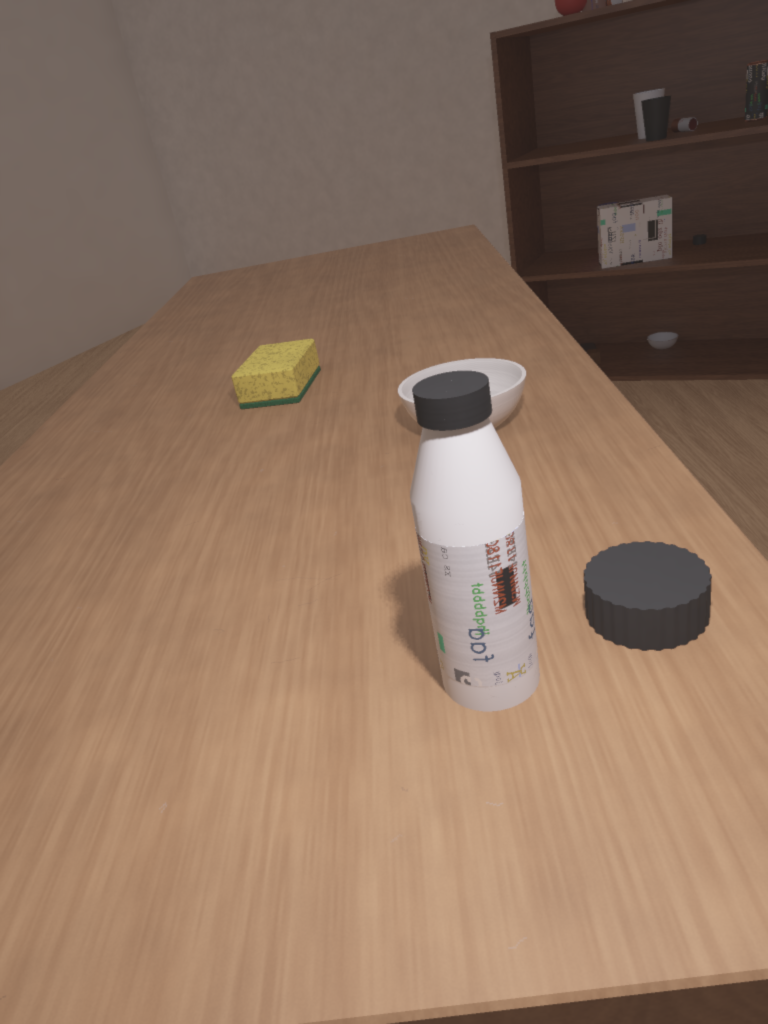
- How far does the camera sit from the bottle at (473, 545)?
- 11.9 inches
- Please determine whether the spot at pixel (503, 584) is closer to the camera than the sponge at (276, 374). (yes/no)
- yes
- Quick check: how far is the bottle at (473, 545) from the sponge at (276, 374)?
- 19.4 inches
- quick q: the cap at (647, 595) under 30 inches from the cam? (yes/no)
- yes
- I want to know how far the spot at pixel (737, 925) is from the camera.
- 9.6 inches
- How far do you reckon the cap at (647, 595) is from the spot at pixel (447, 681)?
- 4.1 inches
